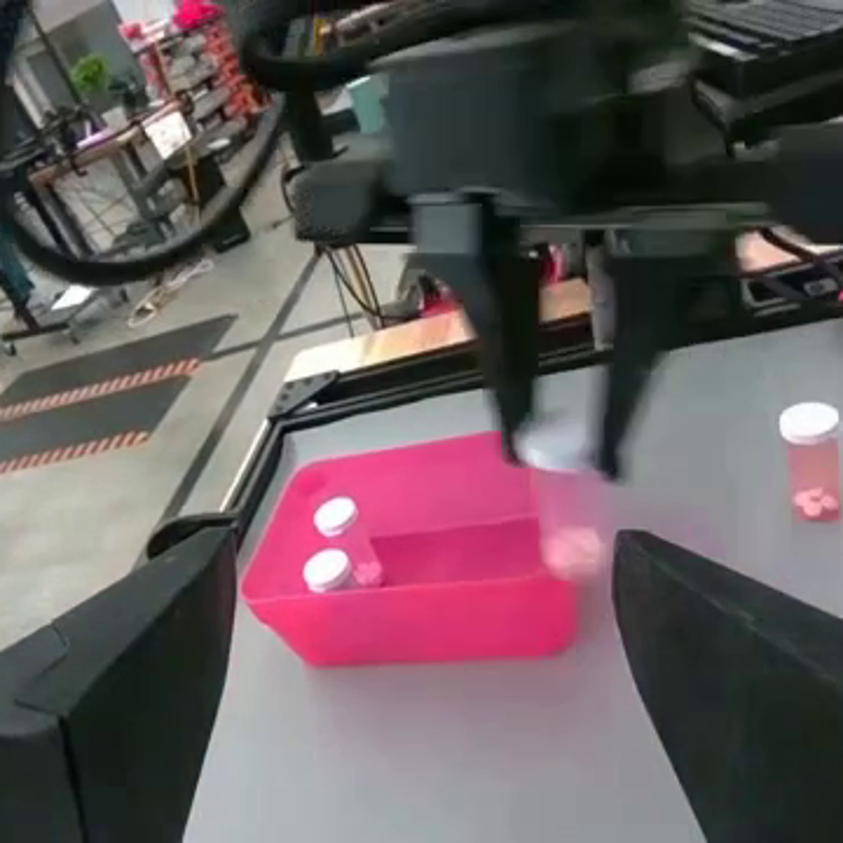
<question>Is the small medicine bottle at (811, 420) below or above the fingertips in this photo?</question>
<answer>above</answer>
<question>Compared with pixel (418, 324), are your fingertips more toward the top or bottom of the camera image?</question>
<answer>bottom</answer>
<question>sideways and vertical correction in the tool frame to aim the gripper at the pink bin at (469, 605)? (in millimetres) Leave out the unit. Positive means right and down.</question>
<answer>[46, 161]</answer>
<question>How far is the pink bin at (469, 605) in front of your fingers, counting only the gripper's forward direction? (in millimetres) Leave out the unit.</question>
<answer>236</answer>
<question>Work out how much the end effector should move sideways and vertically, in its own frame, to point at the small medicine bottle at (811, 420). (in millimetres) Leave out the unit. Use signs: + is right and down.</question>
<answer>[216, 69]</answer>
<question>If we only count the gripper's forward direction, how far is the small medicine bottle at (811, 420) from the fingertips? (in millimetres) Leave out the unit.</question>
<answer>260</answer>
